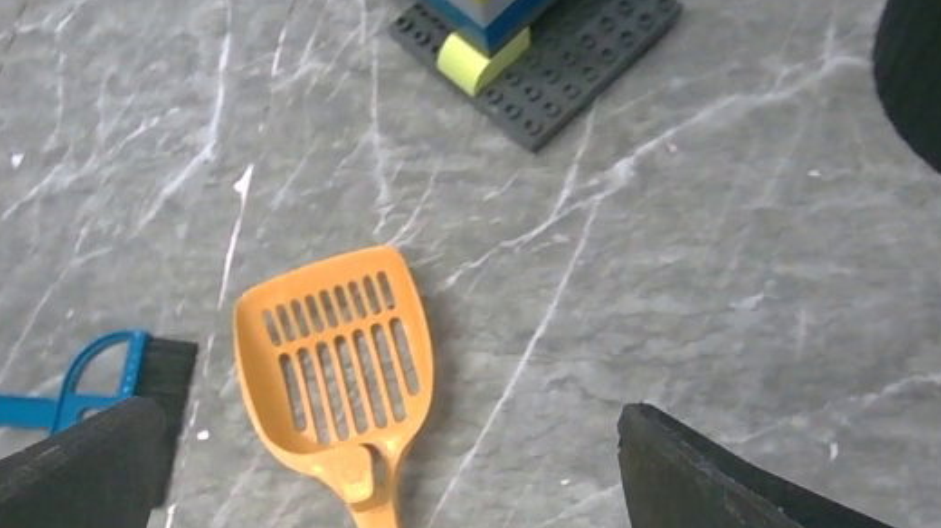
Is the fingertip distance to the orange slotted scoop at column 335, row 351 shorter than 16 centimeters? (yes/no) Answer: no
